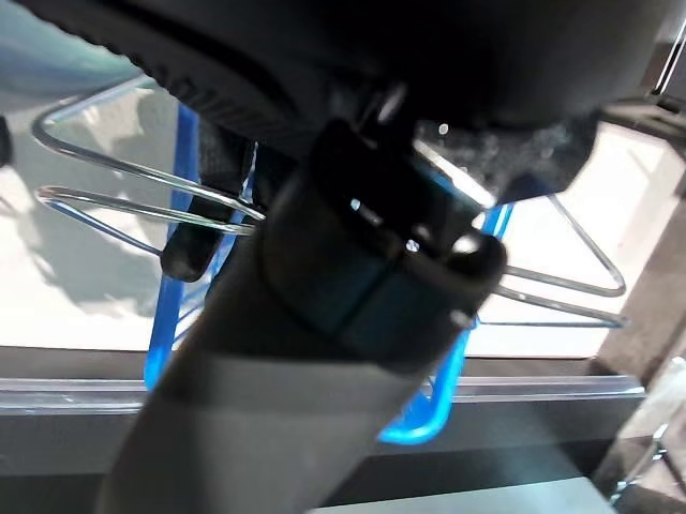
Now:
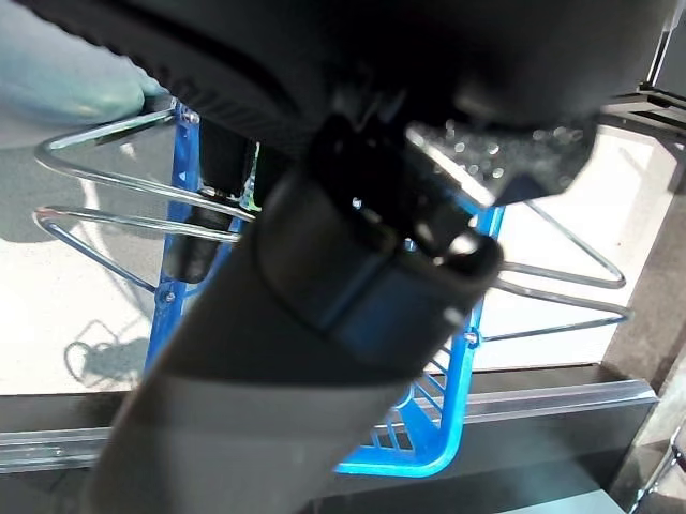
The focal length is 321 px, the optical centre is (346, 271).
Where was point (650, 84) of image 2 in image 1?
[659, 90]
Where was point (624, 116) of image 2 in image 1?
[634, 120]
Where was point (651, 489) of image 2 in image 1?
[632, 481]
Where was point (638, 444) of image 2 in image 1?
[622, 437]
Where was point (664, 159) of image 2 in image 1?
[672, 163]
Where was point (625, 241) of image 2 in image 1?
[627, 243]
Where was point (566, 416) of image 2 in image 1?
[552, 404]
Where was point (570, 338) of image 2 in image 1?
[565, 333]
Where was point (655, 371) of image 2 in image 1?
[645, 369]
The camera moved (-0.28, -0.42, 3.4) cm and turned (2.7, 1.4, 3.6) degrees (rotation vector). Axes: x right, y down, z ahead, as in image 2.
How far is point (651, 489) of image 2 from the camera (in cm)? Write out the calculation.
Same point in image 1: (632, 481)
Lens distortion: too large to triangulate
Depth by eye ≈ 78.6 cm
